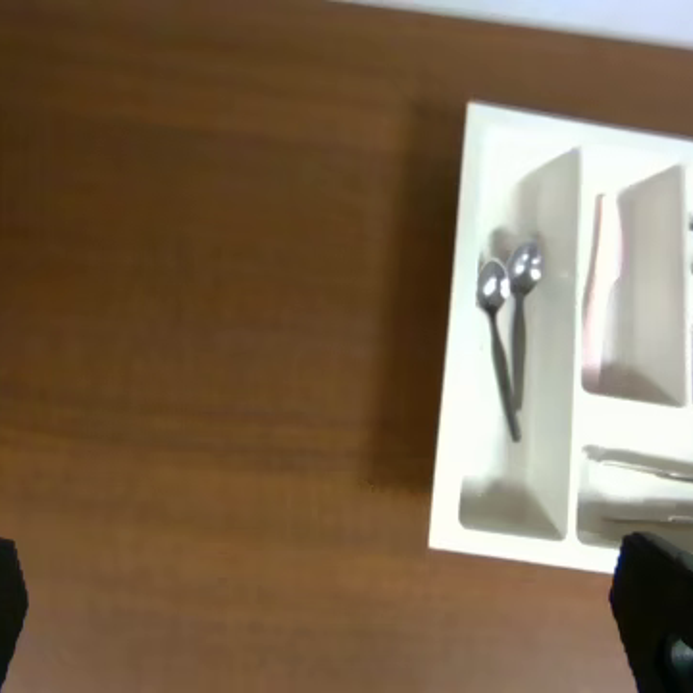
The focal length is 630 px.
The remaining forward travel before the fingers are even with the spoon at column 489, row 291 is 38.1 cm.
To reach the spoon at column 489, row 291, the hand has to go right.
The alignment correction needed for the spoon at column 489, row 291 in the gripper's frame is 12.7 cm to the right and 10.1 cm down.
